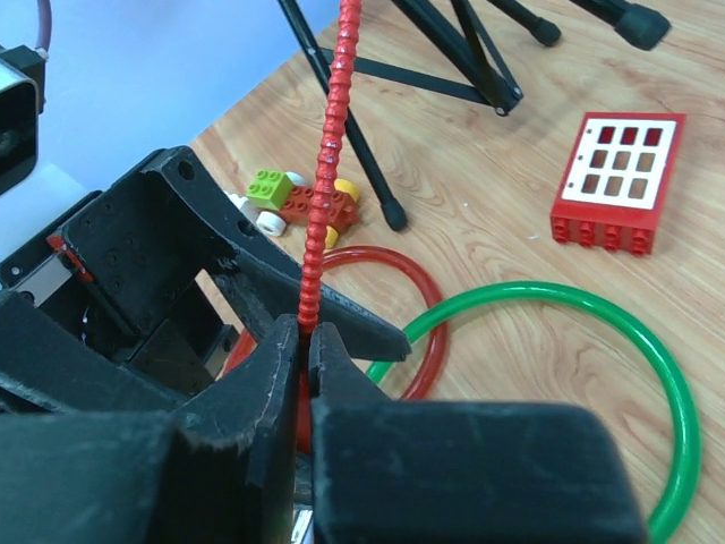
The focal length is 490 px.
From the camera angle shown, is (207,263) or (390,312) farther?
(390,312)

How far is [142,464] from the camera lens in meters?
0.03

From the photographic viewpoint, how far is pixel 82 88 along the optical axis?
57.4 cm

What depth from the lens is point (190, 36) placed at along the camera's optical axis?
602 mm

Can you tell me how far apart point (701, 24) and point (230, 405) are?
50.0 centimetres

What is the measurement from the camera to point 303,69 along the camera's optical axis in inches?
23.72

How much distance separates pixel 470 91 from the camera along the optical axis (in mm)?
395

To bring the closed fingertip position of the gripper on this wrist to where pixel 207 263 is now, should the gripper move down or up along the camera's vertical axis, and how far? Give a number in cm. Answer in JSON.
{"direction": "up", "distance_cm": 2.1}

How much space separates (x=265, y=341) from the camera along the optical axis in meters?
0.12

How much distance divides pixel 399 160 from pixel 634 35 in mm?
225

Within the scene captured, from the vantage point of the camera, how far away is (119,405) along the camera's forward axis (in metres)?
0.14

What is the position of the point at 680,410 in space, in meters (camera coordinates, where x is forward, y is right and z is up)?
(0.282, 0.176, -0.077)

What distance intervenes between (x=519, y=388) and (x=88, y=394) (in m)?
0.27

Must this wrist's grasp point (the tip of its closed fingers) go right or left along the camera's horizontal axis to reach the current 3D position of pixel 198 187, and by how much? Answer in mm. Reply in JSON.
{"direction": "left", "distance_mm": 47}

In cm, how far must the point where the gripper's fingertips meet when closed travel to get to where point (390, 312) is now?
24.7

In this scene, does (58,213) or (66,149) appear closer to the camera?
(58,213)

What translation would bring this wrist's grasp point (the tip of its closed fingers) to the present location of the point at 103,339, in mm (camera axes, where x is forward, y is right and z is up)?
(21, -77, -7)

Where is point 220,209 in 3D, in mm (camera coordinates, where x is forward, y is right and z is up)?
(188, -56, 25)

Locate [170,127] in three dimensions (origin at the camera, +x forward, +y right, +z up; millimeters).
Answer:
(662, -270, 203)

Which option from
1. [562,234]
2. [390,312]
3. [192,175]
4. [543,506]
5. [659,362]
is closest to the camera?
[543,506]

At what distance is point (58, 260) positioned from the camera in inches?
6.01

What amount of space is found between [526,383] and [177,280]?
239 millimetres

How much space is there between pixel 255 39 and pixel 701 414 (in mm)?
628

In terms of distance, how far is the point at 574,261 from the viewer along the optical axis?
1.170ft

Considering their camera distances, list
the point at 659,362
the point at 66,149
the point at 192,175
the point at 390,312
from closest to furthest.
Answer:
the point at 192,175, the point at 659,362, the point at 390,312, the point at 66,149

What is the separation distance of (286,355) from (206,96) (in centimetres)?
64.4

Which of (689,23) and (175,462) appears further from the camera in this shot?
(689,23)
